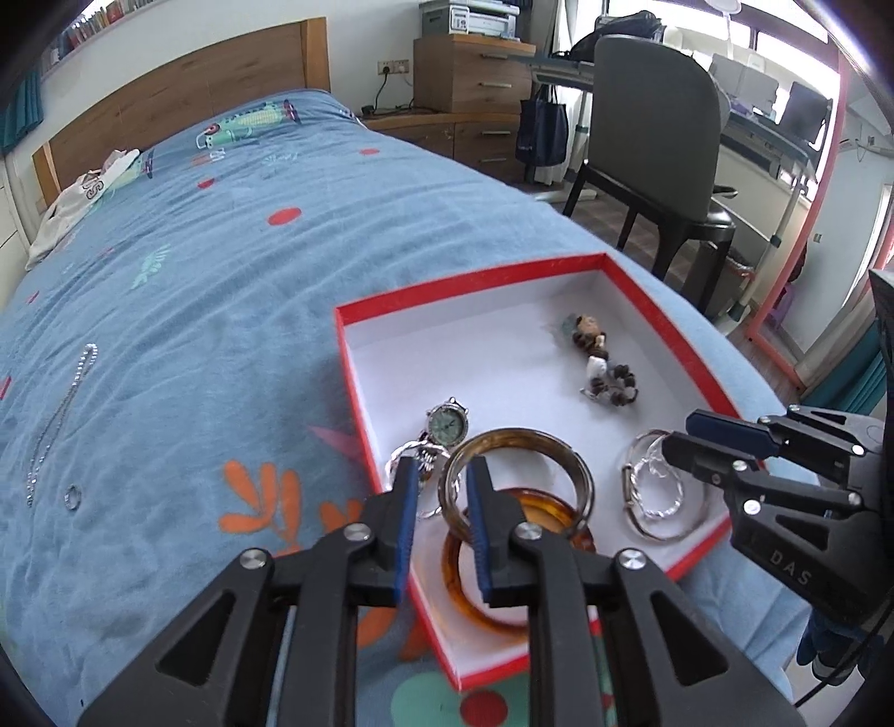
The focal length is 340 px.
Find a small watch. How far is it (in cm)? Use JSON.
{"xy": [447, 424], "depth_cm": 18.1}
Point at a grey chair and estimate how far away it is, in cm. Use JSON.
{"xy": [654, 140], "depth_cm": 56.9}
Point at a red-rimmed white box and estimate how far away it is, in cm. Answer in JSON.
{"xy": [503, 283], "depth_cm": 22.3}
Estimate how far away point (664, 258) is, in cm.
70.8
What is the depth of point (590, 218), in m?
1.429
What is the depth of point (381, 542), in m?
0.075
